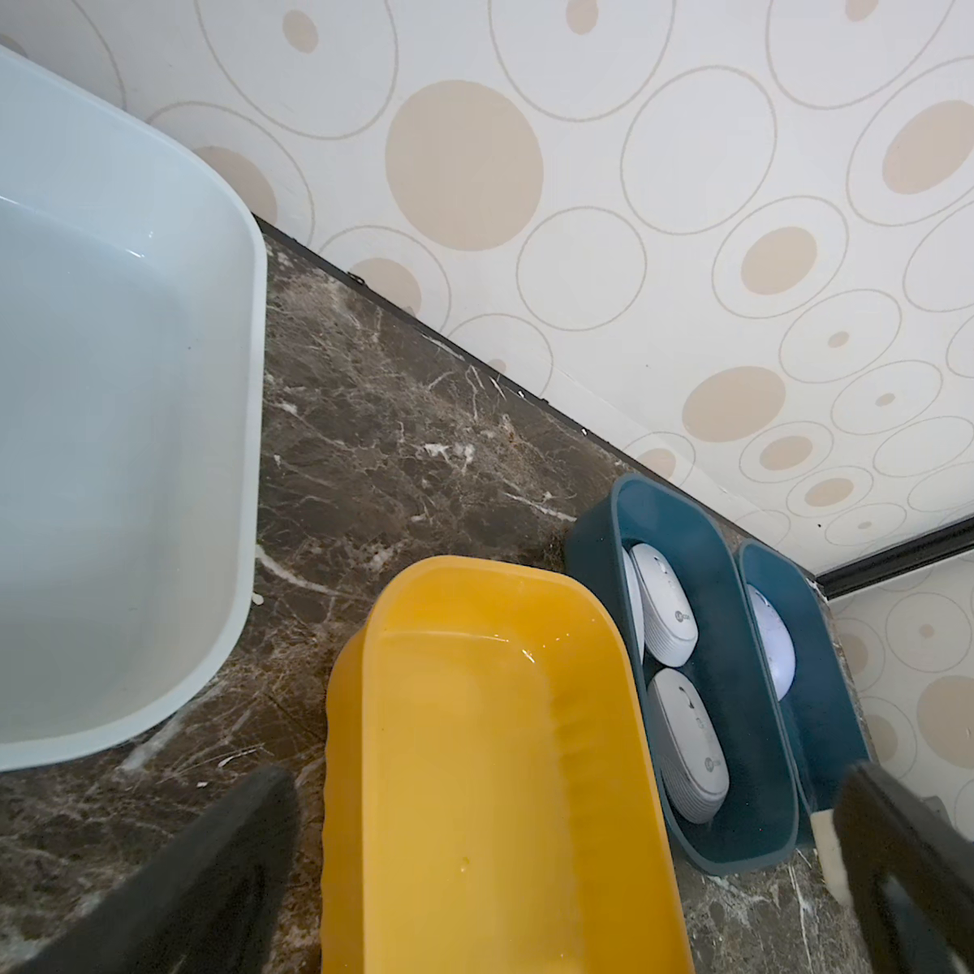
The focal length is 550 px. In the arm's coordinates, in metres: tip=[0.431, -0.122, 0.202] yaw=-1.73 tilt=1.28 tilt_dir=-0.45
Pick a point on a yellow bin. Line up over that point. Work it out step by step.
Yellow bin: at (497, 860)
Spot straight below the gripper: (204, 885)
Gap right in the picture ~ 0.130 m
Gap up in the picture ~ 0.018 m
Picture right, in the arm's axes = (cos(yaw), sin(yaw)) = (cos(-1.73), sin(-1.73)) = (-0.159, -0.987)
Picture up, in the arm's axes = (-sin(yaw), cos(yaw)) = (0.987, -0.159)
Move = gap right * picture right + gap up * picture up = 0.130 * (-0.159, -0.987) + 0.018 * (0.987, -0.159) = (-0.003, -0.131) m
Goal = tip + move = (0.431, -0.122) + (-0.003, -0.131) = (0.428, -0.253) m
Distance to move = sqrt((-0.003)**2 + (-0.131)**2) = 0.131 m
Already lined up (within 0.02 m)? 0.131 >= 0.02, so no
